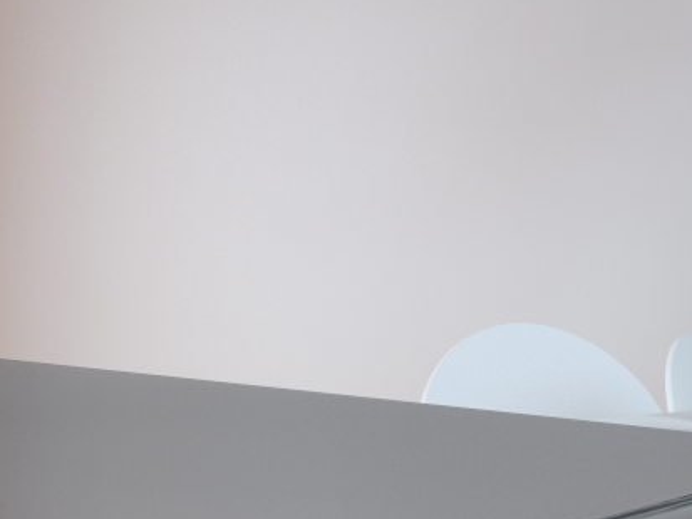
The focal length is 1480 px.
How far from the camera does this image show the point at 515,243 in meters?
2.90

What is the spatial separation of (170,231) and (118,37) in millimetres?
488

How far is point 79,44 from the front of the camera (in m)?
3.53

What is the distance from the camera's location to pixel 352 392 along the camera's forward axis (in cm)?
308

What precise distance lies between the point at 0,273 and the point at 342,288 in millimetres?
963

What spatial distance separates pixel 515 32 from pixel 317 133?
49cm

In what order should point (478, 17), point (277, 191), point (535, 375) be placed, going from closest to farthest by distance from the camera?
point (535, 375) < point (478, 17) < point (277, 191)

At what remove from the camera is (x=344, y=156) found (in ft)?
10.3

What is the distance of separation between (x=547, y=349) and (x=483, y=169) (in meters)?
1.06

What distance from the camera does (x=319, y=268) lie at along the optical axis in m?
3.14

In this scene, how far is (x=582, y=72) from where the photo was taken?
285 cm

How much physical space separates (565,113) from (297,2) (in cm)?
69

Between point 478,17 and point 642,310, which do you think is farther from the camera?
point 478,17

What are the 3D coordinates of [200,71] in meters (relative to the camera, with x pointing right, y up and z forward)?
(-0.33, 0.42, 3.34)

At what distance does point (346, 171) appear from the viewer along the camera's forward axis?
123 inches

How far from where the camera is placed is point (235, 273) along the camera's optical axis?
3.25m

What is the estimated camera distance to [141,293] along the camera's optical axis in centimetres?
338

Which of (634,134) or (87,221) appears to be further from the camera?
(87,221)

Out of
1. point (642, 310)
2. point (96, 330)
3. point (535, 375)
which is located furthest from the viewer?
point (96, 330)

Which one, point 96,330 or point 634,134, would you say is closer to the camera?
point 634,134

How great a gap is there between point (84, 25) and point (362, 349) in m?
1.08

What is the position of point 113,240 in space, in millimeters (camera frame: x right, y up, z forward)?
(-532, 45, 3438)

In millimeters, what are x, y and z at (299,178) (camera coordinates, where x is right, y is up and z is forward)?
(-99, 174, 3182)
